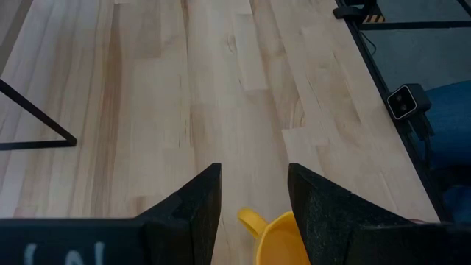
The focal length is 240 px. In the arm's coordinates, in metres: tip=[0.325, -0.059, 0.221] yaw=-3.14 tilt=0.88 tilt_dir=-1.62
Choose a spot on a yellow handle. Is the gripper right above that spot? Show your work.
Yellow handle: at (252, 221)
Spot straight below the gripper: (236, 239)
Offset right in the picture ≈ 0.013 m
Offset up in the picture ≈ 0.007 m
Picture right, in the arm's axes = (cos(yaw), sin(yaw)) = (cos(-3.14), sin(-3.14)) = (-1.000, -0.002)
Picture up, in the arm's axes = (-sin(yaw), cos(yaw)) = (0.002, -1.000)
Move = offset right × picture right + offset up × picture up = 0.013 × (-1.000, -0.002) + 0.007 × (0.002, -1.000) = (-0.013, -0.007) m
New position = tip + move = (0.325, -0.059) + (-0.013, -0.007) = (0.312, -0.066) m
Length of the move = √((-0.013)² + (-0.007)²) = 0.015 m
Lined up (within 0.02 m)? 0.015 < 0.02, so yes
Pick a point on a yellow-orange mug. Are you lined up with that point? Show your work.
Yellow-orange mug: at (280, 250)
Spot straight below the gripper: (236, 239)
Offset right in the picture ≈ 0.056 m
Offset up in the picture ≈ -0.014 m
Picture right, in the arm's axes = (cos(yaw), sin(yaw)) = (cos(-3.14), sin(-3.14)) = (-1.000, -0.002)
Picture up, in the arm's axes = (-sin(yaw), cos(yaw)) = (0.002, -1.000)
Move = offset right × picture right + offset up × picture up = 0.056 × (-1.000, -0.002) + (-0.014) × (0.002, -1.000) = (-0.056, 0.014) m
New position = tip + move = (0.325, -0.059) + (-0.056, 0.014) = (0.269, -0.045) m
Length of the move = √((-0.056)² + 0.014²) = 0.058 m
Lined up (within 0.02 m)? 0.058 ≥ 0.02, so no
